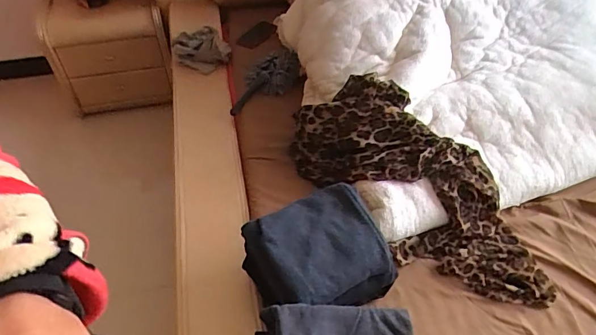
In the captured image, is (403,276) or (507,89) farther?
(507,89)

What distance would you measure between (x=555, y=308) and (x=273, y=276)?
0.614 meters

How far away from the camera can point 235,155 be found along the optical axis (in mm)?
1321

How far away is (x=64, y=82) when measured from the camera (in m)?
2.033

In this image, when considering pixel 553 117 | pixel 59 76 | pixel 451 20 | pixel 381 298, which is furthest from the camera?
pixel 59 76

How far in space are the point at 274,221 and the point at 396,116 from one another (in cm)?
45.1

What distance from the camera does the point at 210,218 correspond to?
3.984 feet

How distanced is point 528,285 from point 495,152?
349 millimetres

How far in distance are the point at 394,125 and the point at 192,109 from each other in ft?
2.370

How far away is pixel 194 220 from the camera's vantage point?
1.230 m

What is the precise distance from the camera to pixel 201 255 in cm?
118.3

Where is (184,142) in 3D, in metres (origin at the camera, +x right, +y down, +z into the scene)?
(-0.366, -0.081, 1.403)

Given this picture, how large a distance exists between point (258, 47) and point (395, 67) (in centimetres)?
60.4

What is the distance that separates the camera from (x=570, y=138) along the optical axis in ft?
3.780

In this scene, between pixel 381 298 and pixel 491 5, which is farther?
pixel 491 5

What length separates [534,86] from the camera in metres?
1.192

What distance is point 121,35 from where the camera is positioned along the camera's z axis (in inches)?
72.46

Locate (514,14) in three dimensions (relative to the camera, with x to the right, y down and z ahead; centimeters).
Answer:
(66.3, -46.8, 133.5)

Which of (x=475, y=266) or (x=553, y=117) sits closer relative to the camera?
(x=475, y=266)

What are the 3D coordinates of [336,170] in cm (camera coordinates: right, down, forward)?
(10.3, 0.8, 115.3)

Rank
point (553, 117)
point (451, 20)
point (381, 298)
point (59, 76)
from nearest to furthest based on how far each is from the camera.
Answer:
point (381, 298) → point (553, 117) → point (451, 20) → point (59, 76)

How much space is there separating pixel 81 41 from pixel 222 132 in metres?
0.935

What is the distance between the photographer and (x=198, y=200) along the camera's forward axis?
48.63 inches
